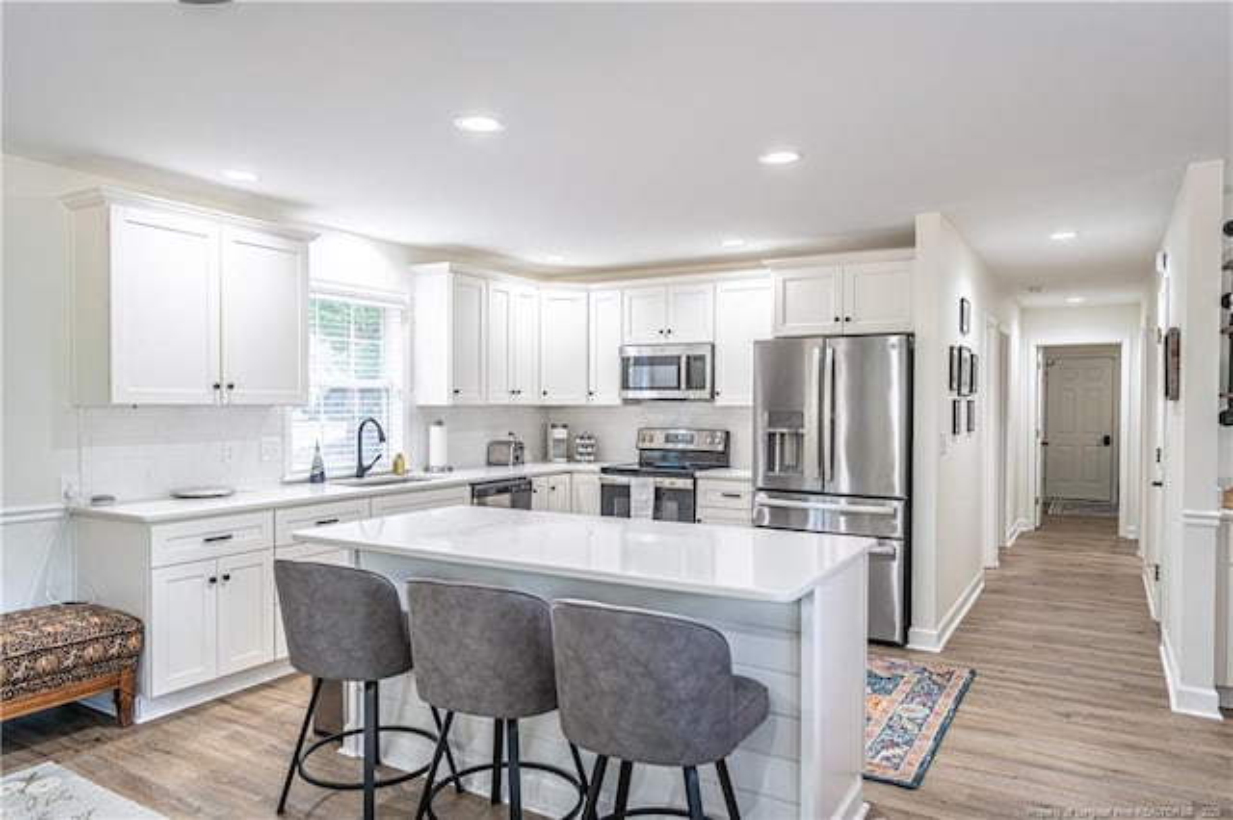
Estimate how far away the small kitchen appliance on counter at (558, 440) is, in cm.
680.1
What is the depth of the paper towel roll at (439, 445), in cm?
565.2
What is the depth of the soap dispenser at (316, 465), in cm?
480.9
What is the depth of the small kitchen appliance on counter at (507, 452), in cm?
629.7
